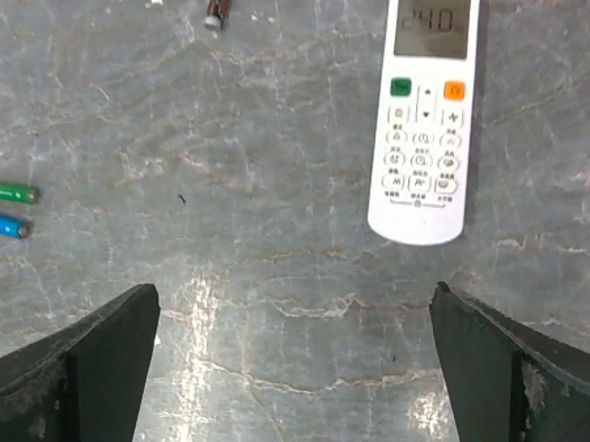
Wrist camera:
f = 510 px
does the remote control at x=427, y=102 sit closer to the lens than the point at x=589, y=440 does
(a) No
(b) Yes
a
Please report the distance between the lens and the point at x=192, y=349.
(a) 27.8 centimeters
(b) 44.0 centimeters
a
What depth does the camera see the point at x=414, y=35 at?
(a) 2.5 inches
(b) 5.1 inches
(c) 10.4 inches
c
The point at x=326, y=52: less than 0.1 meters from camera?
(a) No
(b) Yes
a
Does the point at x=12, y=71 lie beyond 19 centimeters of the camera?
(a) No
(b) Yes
b
